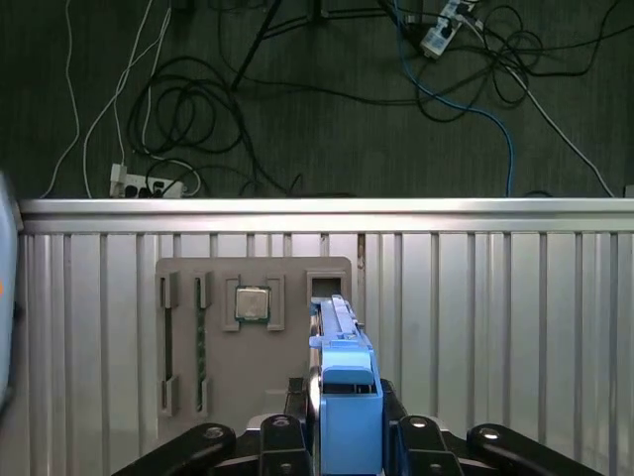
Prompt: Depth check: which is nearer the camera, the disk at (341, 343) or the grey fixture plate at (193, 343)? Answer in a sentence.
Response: When the disk at (341, 343) and the grey fixture plate at (193, 343) are compared by distance to the camera, the closer is the disk.

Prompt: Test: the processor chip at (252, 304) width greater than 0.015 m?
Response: yep

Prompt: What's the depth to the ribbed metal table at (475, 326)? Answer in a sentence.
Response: The z-distance from the camera to the ribbed metal table at (475, 326) is 0.427 m.

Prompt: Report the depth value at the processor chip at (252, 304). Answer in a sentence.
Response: From where the picture was taken, the processor chip at (252, 304) is about 0.403 m away.

